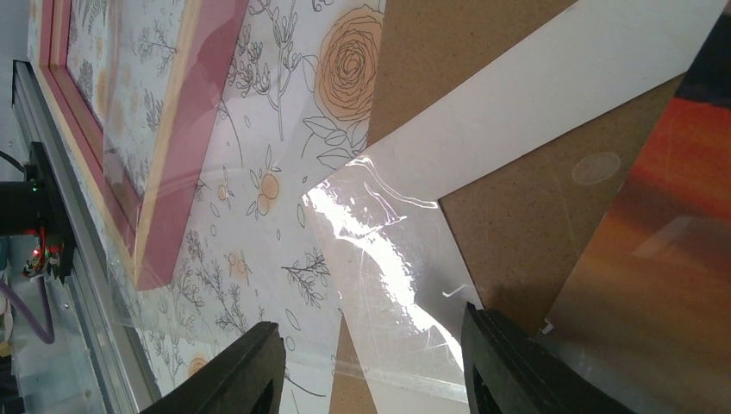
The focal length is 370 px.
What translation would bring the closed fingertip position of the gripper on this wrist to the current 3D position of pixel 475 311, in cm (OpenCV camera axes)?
(2.4, -0.9, -0.6)

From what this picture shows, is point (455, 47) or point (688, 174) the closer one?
point (688, 174)

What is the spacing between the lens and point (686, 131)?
0.228 ft

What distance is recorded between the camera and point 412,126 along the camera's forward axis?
111 mm

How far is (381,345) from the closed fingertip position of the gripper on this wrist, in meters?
0.032

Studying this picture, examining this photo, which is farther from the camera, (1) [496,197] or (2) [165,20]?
(2) [165,20]

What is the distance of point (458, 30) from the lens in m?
0.100

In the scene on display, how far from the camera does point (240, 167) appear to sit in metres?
0.180

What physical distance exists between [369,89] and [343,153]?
2.4 centimetres

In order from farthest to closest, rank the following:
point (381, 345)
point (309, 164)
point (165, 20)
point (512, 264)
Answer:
point (165, 20) → point (309, 164) → point (381, 345) → point (512, 264)

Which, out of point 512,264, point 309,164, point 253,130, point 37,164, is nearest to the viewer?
point 512,264

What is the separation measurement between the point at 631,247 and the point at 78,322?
0.479 meters

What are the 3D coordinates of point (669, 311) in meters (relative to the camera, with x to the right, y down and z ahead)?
(0.060, 0.020, 0.073)

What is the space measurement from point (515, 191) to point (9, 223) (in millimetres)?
534

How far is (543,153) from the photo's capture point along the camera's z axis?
0.087m

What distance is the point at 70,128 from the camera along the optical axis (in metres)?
0.316

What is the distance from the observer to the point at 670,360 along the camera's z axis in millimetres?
73

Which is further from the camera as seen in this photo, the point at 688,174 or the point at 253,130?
the point at 253,130

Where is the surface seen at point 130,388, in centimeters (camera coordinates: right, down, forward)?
(-18.4, 13.9, 28.5)

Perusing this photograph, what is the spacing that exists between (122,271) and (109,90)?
0.150 m

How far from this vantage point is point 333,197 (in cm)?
13.6

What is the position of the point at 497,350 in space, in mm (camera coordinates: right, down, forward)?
(25, 27, 70)

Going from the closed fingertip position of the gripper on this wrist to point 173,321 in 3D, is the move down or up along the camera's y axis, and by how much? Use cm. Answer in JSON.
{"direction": "down", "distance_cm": 3.9}

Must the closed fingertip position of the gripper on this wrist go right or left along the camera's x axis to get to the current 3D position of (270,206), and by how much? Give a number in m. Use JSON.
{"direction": "left", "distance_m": 0.045}

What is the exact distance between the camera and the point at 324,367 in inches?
5.79
